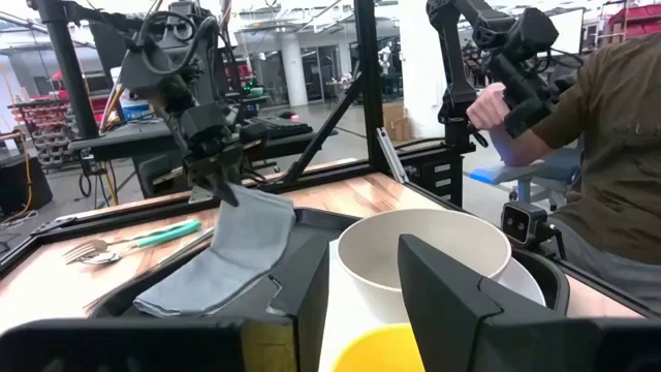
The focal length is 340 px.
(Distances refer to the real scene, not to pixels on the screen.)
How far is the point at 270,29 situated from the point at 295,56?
0.47 metres

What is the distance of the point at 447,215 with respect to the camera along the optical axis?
0.40 m

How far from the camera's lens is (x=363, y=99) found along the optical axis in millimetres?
810

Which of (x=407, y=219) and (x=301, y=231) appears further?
(x=301, y=231)

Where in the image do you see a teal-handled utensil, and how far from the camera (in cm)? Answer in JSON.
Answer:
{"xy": [168, 235], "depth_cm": 60.8}

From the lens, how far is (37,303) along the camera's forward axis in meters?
0.47

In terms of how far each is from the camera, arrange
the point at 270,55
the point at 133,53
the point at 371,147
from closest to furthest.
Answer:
1. the point at 133,53
2. the point at 371,147
3. the point at 270,55

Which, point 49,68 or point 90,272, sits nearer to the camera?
point 90,272

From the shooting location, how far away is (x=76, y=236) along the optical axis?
0.67 metres

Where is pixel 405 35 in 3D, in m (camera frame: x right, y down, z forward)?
(0.899, -1.922, 4.162)

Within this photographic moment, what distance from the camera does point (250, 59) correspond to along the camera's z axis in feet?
14.35

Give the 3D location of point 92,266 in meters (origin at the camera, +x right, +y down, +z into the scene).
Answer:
(-0.400, 0.127, 0.550)

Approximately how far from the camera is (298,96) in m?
4.62

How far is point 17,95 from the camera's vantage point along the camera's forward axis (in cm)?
387.3

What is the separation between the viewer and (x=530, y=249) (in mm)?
412

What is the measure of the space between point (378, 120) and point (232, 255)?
0.49 meters

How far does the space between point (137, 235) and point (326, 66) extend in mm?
4339

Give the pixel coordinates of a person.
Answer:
[609, 155]

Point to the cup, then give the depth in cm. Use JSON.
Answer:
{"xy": [382, 352], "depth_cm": 20.7}

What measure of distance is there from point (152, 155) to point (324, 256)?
1.10 meters
